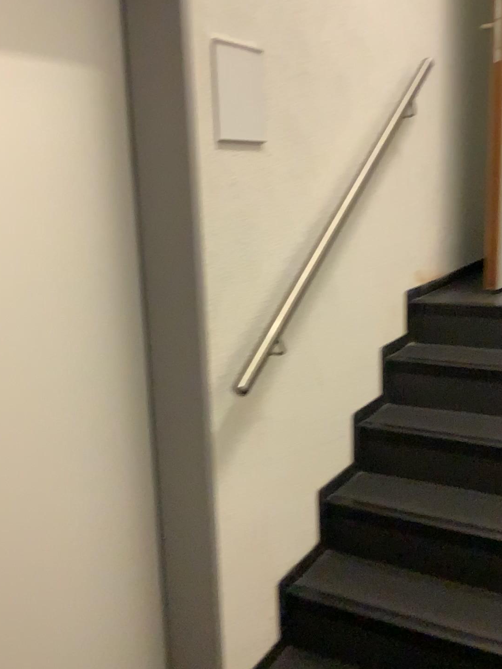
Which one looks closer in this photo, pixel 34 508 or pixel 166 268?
pixel 34 508

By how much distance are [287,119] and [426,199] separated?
4.17ft

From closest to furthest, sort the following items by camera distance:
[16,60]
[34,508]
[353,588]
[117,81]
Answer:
[16,60] → [34,508] → [117,81] → [353,588]

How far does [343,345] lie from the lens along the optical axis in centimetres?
242

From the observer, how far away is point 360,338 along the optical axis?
2.55m

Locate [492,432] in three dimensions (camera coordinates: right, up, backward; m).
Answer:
(0.77, -0.31, -2.34)

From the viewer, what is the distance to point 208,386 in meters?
1.72

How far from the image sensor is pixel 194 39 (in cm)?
157

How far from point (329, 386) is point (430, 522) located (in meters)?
0.51

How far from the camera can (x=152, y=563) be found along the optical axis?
1.78 meters

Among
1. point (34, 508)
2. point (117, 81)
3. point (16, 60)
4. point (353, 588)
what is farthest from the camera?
point (353, 588)

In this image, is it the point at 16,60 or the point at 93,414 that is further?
the point at 93,414

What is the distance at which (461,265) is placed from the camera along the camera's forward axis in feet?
11.2

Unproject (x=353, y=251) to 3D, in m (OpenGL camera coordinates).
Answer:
(0.34, 0.27, -2.42)

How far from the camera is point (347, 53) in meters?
2.28

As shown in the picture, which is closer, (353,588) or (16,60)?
(16,60)

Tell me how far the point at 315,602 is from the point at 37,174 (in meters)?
1.36

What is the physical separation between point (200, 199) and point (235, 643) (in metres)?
1.14

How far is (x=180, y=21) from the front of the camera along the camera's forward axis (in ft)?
4.90

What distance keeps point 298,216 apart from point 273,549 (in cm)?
94

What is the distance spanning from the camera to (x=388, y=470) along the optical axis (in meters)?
2.43

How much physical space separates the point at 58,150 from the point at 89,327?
1.21 feet

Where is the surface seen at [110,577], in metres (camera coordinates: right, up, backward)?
(-0.32, -0.55, -1.67)
